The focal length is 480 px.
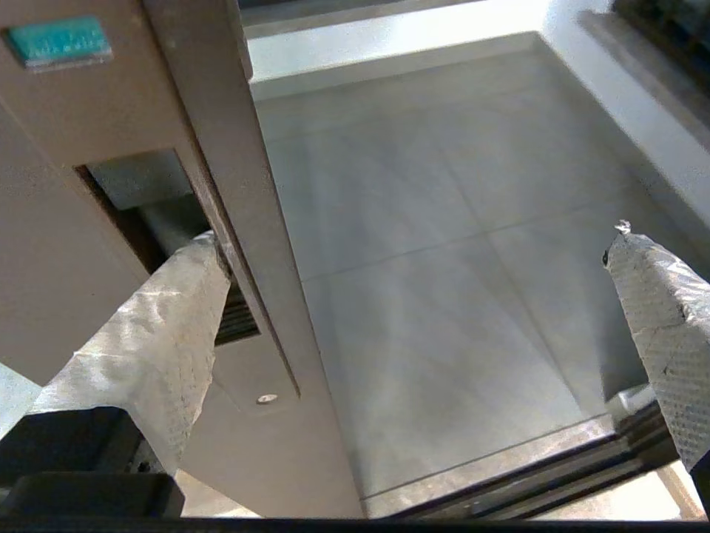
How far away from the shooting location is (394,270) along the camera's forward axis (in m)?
1.39

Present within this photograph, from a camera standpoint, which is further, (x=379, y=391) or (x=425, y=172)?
(x=425, y=172)

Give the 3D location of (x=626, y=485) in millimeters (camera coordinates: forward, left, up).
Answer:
(1026, -604, -489)

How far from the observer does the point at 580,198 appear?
1508mm

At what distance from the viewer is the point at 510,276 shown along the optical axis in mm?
1364

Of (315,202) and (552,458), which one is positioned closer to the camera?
(552,458)

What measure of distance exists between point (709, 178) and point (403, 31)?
1.12 meters

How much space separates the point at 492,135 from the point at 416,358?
34.85 inches

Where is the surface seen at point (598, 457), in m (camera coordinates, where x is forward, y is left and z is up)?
(1.071, -0.564, -0.441)

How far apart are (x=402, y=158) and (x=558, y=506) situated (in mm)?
1118

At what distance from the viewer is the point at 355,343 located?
1276 millimetres

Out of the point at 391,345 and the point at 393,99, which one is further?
the point at 393,99

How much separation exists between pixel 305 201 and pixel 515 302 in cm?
71.5

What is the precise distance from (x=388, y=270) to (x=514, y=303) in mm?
365

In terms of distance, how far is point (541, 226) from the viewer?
1.46 m

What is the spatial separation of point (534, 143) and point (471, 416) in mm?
991

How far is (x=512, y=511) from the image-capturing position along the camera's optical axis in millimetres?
995

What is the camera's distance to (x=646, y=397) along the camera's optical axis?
99.3 cm

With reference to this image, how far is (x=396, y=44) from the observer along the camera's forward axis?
1.81 m

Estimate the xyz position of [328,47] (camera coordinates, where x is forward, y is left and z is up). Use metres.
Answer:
(1.738, 0.092, 0.784)

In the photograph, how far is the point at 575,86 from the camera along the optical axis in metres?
1.76
